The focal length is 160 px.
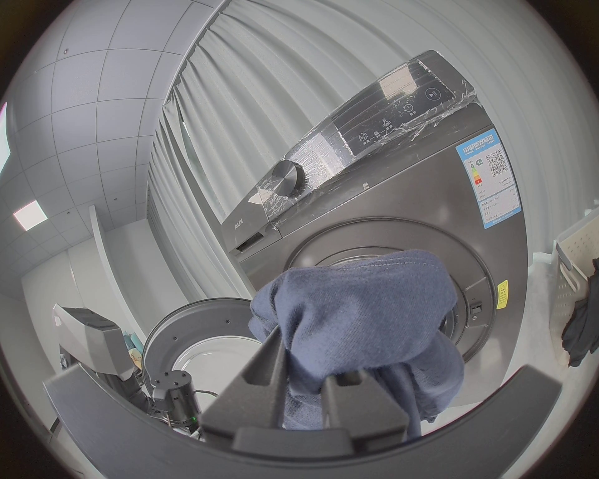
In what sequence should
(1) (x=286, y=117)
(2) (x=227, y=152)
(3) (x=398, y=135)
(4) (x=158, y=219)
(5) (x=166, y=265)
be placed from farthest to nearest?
(5) (x=166, y=265) > (4) (x=158, y=219) > (2) (x=227, y=152) > (1) (x=286, y=117) > (3) (x=398, y=135)

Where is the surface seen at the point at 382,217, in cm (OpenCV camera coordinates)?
(11.5, -3.0, 21.3)

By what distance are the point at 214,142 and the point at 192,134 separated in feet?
1.29

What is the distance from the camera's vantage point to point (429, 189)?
165mm

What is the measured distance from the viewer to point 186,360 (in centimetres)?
26.1

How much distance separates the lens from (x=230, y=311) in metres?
0.33

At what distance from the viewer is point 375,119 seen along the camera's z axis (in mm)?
165

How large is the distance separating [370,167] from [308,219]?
0.423 feet

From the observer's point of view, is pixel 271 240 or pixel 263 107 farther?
pixel 263 107

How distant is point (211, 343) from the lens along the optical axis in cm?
29.5

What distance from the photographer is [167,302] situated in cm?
307.2

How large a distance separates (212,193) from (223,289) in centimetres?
110.6

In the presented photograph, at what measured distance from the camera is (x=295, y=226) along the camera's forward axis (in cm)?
29.4

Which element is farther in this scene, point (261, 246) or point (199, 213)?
point (199, 213)

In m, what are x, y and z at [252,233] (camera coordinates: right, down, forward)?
(-0.107, -0.013, 0.352)

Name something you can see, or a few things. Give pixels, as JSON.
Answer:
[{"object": "pale laundry basket", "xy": [577, 262]}, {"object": "dark cloth", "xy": [583, 324]}]

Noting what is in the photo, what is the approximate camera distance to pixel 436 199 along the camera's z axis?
16.4 centimetres

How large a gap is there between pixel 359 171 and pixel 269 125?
0.94 metres
